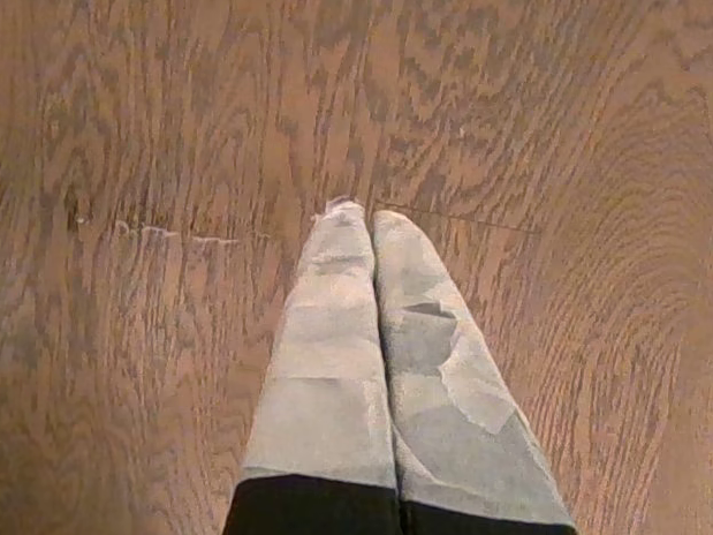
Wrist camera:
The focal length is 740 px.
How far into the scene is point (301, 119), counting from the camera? about 57.1 centimetres
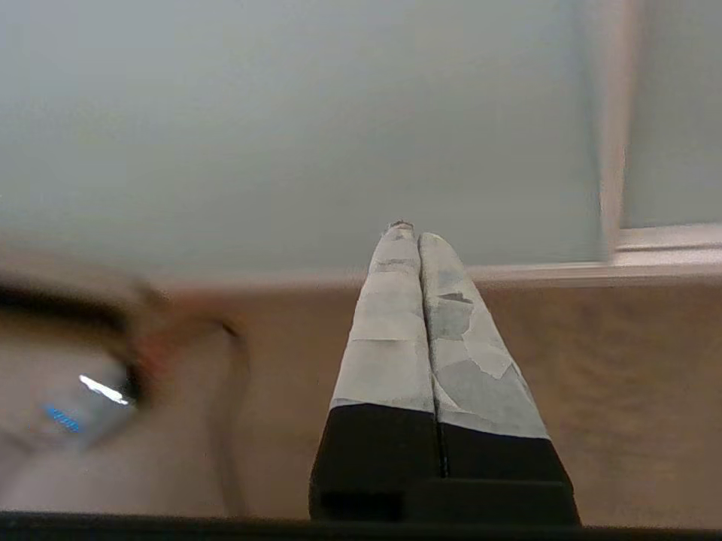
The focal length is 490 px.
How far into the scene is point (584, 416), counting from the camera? about 66.4 centimetres
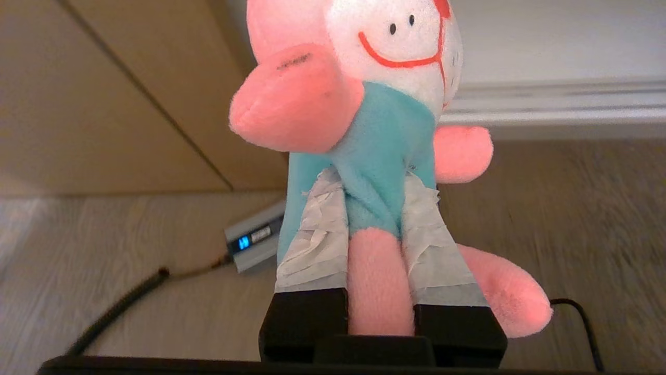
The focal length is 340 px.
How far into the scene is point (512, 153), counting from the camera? about 79.5 centimetres
